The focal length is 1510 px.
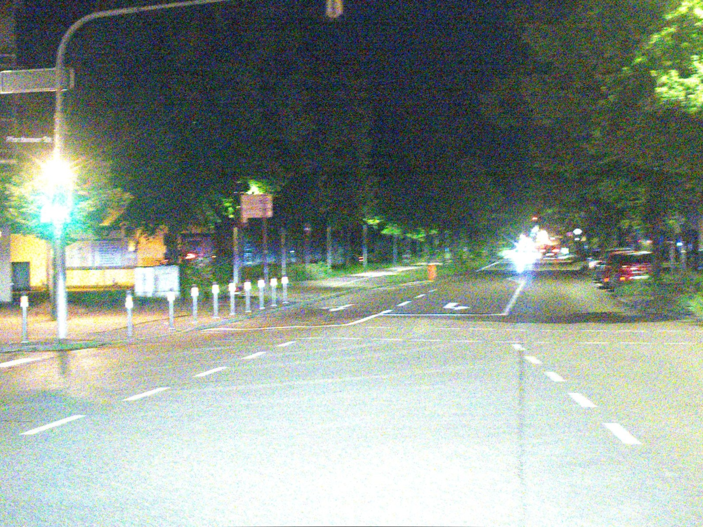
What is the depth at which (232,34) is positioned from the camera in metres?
53.4

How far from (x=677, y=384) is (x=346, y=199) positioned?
44.6 m

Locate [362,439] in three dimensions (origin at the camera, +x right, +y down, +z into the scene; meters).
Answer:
(0.09, 1.45, 12.54)

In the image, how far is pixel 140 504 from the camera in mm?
9158

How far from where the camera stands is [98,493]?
9.75 metres

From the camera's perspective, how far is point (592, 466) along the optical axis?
11009 millimetres

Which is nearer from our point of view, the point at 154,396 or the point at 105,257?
the point at 154,396

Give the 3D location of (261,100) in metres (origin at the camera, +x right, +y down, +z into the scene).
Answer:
(-3.13, -5.59, 52.00)

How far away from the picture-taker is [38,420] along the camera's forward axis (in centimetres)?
1391

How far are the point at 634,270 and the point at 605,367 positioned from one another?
34592mm

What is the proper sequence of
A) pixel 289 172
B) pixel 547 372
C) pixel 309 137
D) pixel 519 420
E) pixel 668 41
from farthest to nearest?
pixel 309 137 > pixel 289 172 > pixel 668 41 > pixel 547 372 > pixel 519 420

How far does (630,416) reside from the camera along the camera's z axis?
571 inches

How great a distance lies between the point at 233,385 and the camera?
17.5m

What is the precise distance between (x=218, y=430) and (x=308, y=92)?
1688 inches

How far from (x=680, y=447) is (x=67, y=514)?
18.0 feet

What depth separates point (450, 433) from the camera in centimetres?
1306

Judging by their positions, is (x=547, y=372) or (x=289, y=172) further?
(x=289, y=172)

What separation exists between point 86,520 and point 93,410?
621 centimetres

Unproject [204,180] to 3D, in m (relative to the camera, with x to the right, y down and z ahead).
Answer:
(-5.10, -2.84, 52.05)

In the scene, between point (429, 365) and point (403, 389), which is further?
point (429, 365)

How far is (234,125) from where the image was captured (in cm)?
5624

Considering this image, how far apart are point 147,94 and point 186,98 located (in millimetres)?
2636

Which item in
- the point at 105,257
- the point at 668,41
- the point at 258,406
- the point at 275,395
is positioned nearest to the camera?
the point at 258,406
